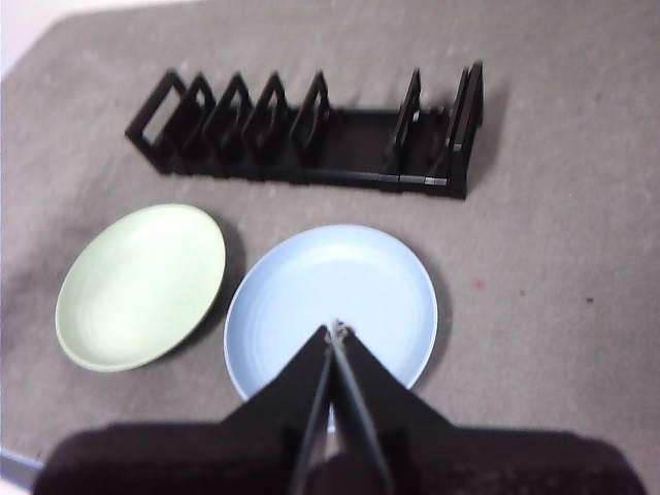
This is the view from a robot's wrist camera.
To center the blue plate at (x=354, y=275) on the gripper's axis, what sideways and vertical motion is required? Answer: It's 0.017 m right and 0.125 m down.
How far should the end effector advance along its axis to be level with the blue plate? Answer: Looks like 0.309 m.
